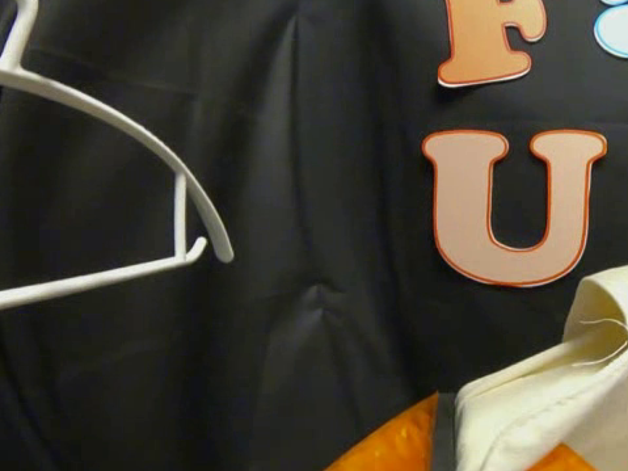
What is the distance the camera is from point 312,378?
778mm

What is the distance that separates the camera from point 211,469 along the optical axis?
1.907 feet

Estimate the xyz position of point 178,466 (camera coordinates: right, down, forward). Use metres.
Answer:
(-0.229, 0.366, 0.499)

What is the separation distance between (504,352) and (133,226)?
0.619 m

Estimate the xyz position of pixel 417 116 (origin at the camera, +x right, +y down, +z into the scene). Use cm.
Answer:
(18.2, -24.9, 72.4)

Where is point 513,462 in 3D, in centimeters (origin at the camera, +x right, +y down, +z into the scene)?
(4.6, 7.0, 8.7)

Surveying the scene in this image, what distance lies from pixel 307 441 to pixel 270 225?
1.547 feet

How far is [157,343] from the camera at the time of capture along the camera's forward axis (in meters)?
0.527

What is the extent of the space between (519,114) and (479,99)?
0.083 meters

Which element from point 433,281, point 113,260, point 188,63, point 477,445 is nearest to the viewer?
point 477,445

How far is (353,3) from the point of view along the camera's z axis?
842 mm

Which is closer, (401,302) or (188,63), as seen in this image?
(188,63)

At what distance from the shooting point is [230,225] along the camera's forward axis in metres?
0.697

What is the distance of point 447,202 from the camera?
2.214ft

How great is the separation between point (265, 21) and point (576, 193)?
0.728 meters

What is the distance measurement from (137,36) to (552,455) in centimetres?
61.9

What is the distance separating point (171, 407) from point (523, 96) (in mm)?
782

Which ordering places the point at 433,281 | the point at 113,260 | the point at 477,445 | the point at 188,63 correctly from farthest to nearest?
the point at 433,281
the point at 188,63
the point at 113,260
the point at 477,445

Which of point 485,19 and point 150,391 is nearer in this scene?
point 150,391

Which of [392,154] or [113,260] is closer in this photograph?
[113,260]

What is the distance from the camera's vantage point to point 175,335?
1.843 ft

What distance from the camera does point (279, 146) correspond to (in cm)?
81.2

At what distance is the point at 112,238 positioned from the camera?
1.534ft
